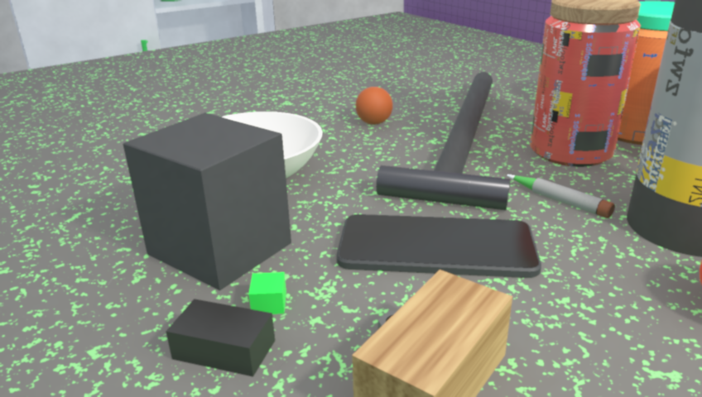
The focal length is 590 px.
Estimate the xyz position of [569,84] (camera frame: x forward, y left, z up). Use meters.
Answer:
(0.527, -0.196, 0.102)

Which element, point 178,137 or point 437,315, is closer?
point 437,315

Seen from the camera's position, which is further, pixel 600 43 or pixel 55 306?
pixel 600 43

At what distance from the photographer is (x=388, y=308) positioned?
38.1 cm

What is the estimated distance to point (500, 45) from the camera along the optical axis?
992 mm

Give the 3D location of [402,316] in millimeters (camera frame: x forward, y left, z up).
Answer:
(308, -27, -62)

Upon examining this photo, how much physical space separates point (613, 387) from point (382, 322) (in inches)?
5.15

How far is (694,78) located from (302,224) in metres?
0.297

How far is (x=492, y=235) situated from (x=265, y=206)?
0.560 ft

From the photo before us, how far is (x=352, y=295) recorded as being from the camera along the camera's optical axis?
39.4 cm

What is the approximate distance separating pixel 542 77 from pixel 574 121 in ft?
0.169

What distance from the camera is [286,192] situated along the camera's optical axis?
43.1 cm

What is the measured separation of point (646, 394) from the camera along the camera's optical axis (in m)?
0.312

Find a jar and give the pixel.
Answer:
[584, 79]

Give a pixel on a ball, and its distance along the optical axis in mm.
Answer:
[373, 105], 648 mm

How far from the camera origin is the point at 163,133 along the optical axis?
0.415 m

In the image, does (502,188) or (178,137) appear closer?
(178,137)

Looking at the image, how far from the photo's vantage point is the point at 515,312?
0.375 metres

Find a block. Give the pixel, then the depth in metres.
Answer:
[222,337], 0.329 metres

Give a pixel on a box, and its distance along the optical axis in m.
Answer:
(210,196), 0.371 m

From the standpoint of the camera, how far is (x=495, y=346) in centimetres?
32.0
